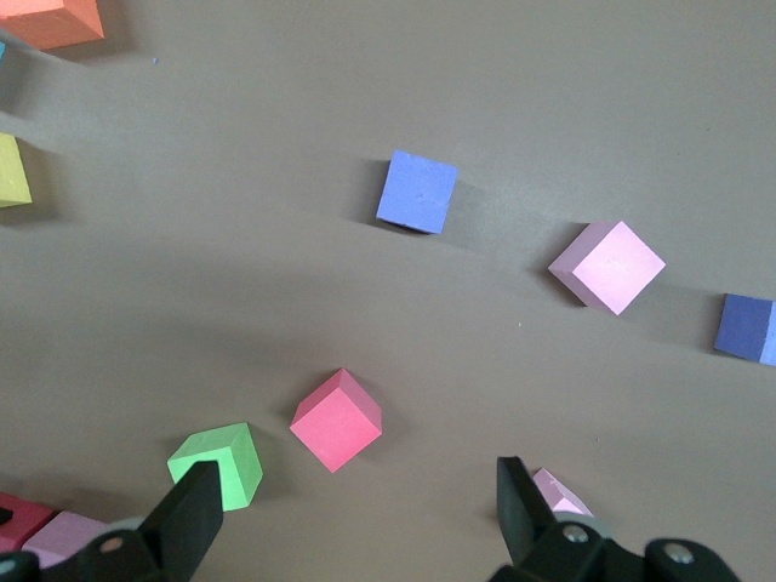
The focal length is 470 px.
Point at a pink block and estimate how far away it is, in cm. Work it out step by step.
Location: (337, 418)
Edges: (313, 393), (361, 449)
Span in the image = sqrt((361 - 313)^2 + (449 - 393)^2) = 74 px
True span: about 6.9 cm
Distance from the camera = focal length * true span / span in the image = 470 * 6.9 / 74 = 43.8 cm
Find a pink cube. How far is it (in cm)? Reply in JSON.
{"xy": [555, 494], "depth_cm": 45.0}
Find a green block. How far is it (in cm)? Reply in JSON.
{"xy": [227, 445], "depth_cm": 42.7}
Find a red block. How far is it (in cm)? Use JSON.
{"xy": [30, 515], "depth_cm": 44.8}
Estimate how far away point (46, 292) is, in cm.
45.8
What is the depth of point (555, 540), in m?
0.102
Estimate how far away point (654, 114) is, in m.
0.456
